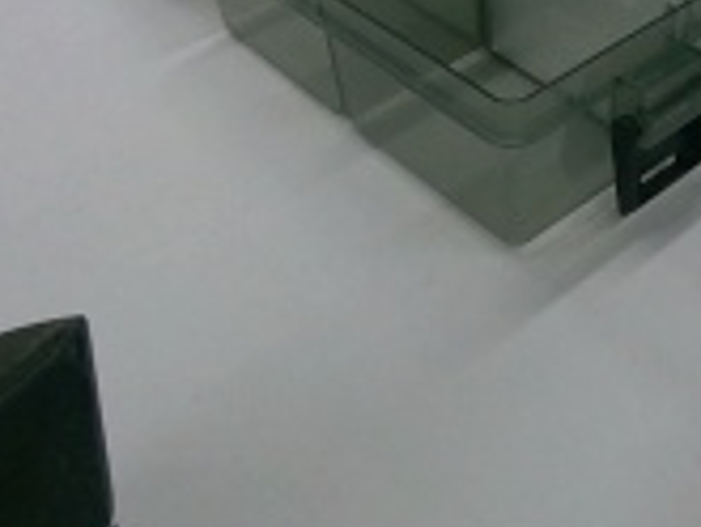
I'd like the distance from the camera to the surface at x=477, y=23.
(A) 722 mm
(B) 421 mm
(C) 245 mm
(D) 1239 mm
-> C
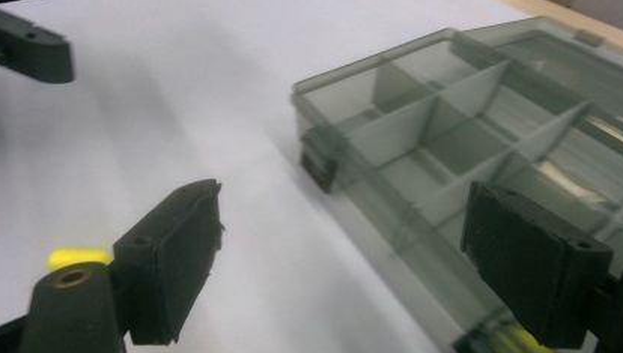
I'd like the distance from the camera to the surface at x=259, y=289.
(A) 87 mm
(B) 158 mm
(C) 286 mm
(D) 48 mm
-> B
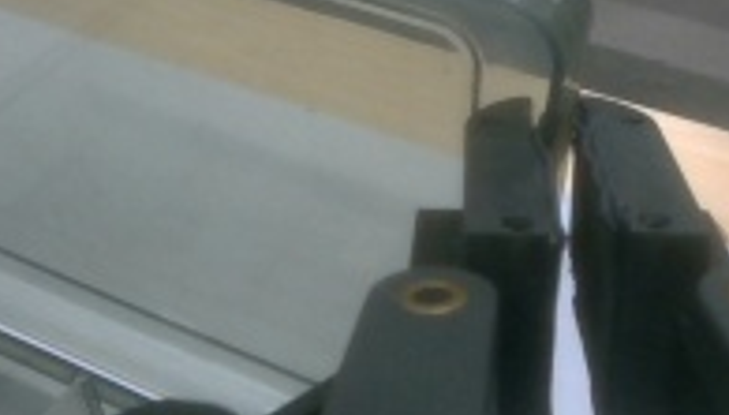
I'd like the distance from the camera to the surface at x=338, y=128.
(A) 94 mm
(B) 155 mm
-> B
